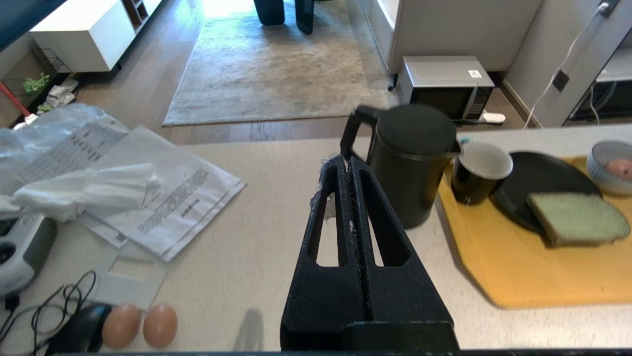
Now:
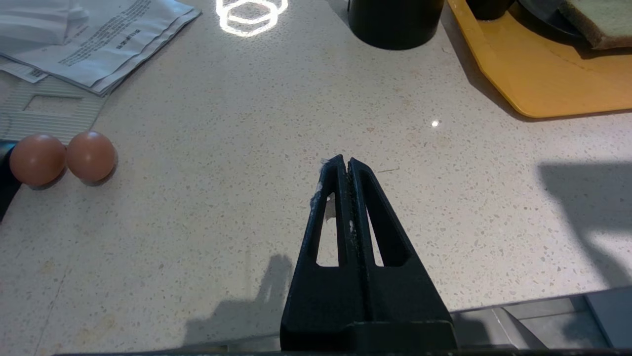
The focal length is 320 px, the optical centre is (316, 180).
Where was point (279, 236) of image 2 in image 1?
out of view
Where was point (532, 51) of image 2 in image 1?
[506, 238]
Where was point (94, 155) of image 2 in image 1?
[163, 326]
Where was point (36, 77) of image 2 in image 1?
[120, 242]
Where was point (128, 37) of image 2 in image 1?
[190, 206]
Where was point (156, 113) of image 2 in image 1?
[209, 281]
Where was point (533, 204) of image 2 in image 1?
out of view
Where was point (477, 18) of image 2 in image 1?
[462, 204]
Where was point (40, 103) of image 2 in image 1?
[120, 264]
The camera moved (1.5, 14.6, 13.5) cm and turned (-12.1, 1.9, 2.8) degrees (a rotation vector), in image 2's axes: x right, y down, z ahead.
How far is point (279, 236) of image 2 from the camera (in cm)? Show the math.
In image 1: out of view, so can't triangulate
Depth by eye ≈ 31.9 cm
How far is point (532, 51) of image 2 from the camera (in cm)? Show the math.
In image 1: (506, 238)
Lens distortion: small
Without the rotation = (506, 238) rotated by (12.1, -1.9, -2.8) degrees = (491, 161)
Shift in y = 161 - 51 = 110 px
Pixels from centre = 161 - 180 = -19 px
Depth = (focal length * move down - pixels from centre * move ahead) / shift = (320 * 14.6 - (-19) * 13.5) / 110 = (4672 - (-256.5)) / 110 = 4928.5 / 110 = 44.8 cm
